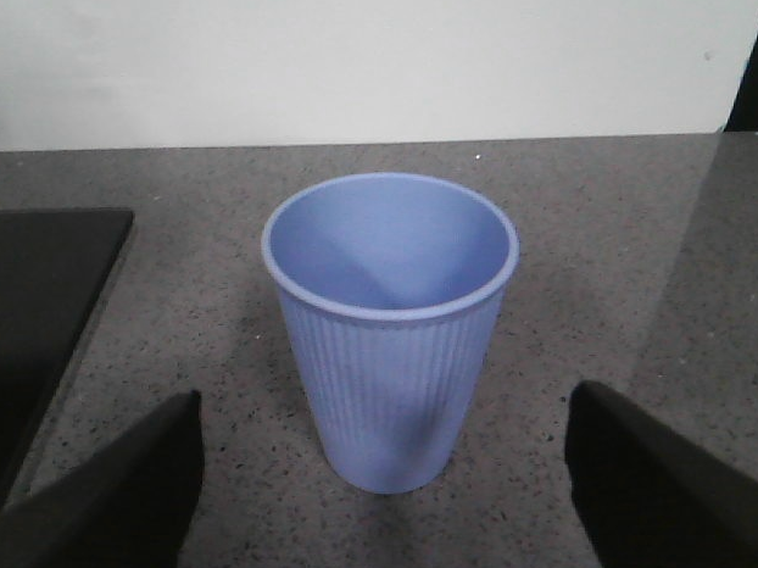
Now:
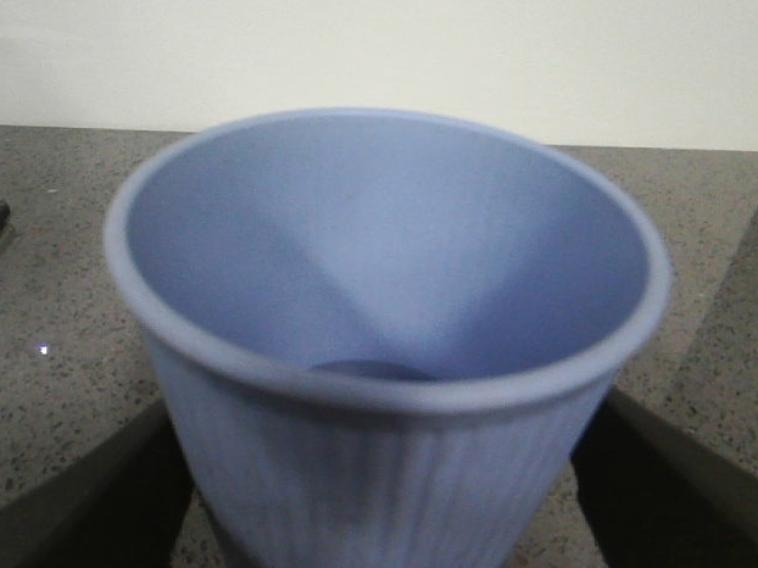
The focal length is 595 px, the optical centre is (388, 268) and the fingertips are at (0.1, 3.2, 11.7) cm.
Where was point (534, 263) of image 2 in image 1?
[460, 250]
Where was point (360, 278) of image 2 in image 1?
[377, 264]
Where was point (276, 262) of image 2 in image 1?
[336, 259]
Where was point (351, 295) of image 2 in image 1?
[374, 273]
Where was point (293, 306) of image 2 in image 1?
[346, 281]
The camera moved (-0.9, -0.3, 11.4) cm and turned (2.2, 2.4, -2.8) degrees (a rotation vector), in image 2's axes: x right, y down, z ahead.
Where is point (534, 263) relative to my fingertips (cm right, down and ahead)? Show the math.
Match in image 1: (460, 250)
Lens distortion: small
Corrected for the turn = (460, 250) rotated by (-2.2, -2.4, 2.8) degrees = (435, 276)
Parallax in x = 435 - 534 = -99 px
Pixels from centre = 435 - 388 = 47 px
Depth = (focal length * move right - pixels from centre * move ahead) / parallax = (595 * (-0.9) - 47 * 11.4) / (-99) = (-535.5 - 535.8) / (-99) = -1071.3 / (-99) = 10.8 cm
Right of the camera = (x - centre x) * depth / focal length = (534 - 388) * 10.8 / 595 = 2.7 cm
Down from the camera = (y - centre y) * depth / focal length = (263 - 268) * 10.8 / 595 = -0.1 cm
Offset = (right, down, depth) - fingertips = (2.7, -0.1, 10.8) - (0.1, 3.2, 11.7) = (2.6, -3.3, -0.9) cm
If I closed now, would that point be between the fingertips? no
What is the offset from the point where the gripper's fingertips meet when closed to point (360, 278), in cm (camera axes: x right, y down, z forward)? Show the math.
Match in image 1: (377, 264)
Lens distortion: too large to triangulate
Depth: about 13.1 cm
Right of the camera = (x - centre x) * depth / focal length = (360 - 388) * 13.1 / 595 = -0.6 cm
Down from the camera = (y - centre y) * depth / focal length = (278 - 268) * 13.1 / 595 = 0.2 cm
Offset = (right, down, depth) - fingertips = (-0.6, 0.2, 13.1) - (0.1, 3.2, 11.7) = (-0.7, -3.0, 1.4) cm
If I closed now, would that point be between the fingertips? no
